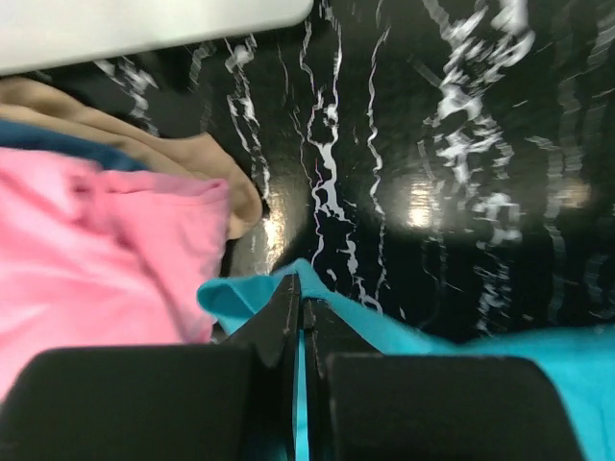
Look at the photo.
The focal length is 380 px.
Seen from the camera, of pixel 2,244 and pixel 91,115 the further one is pixel 91,115.
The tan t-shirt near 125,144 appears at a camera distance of 30 centimetres.
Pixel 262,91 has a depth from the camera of 29 centimetres.
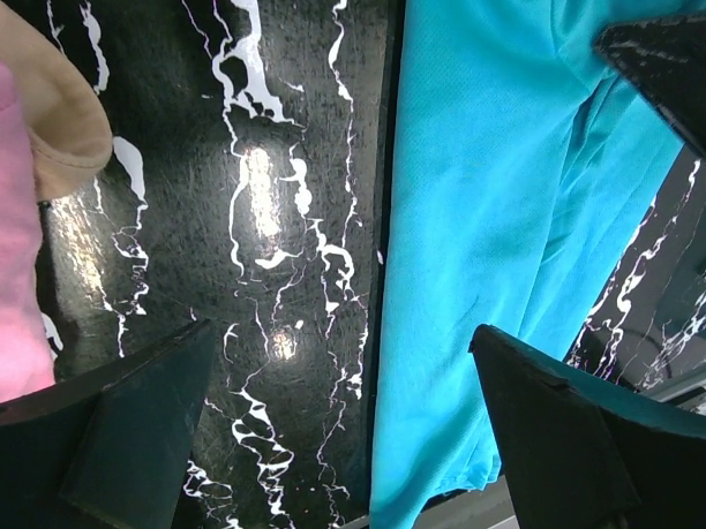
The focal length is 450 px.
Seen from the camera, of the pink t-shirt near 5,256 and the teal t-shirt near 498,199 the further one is the teal t-shirt.
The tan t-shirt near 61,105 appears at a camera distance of 15 centimetres.
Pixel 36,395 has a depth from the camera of 8 centimetres.
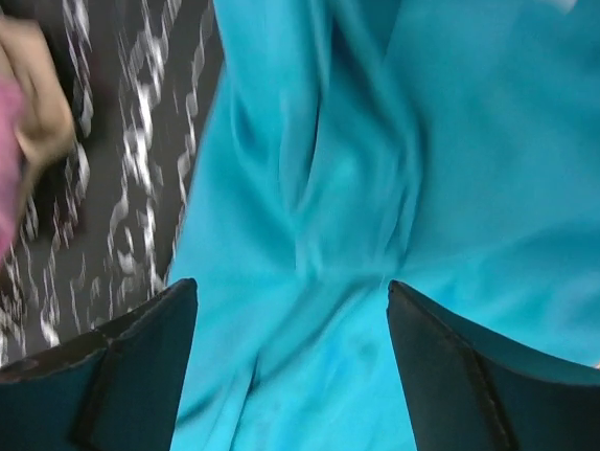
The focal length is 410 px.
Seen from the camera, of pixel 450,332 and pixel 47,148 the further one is pixel 47,148.
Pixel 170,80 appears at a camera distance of 25 centimetres.
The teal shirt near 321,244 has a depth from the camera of 21 centimetres.
